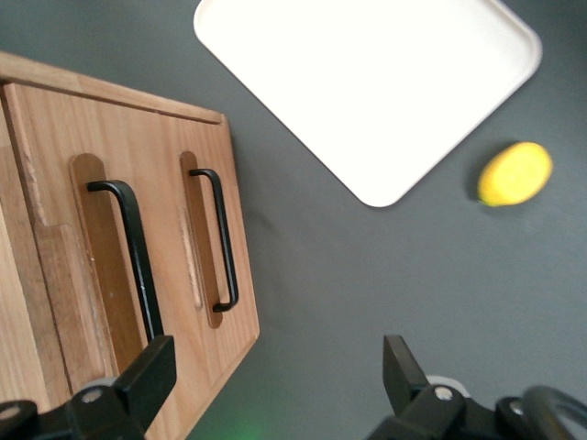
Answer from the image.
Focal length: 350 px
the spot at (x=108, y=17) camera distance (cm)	53.1
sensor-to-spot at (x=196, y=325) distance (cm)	38.4
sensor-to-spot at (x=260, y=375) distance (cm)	58.0
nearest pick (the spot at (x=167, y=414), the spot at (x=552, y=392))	spot at (x=552, y=392)
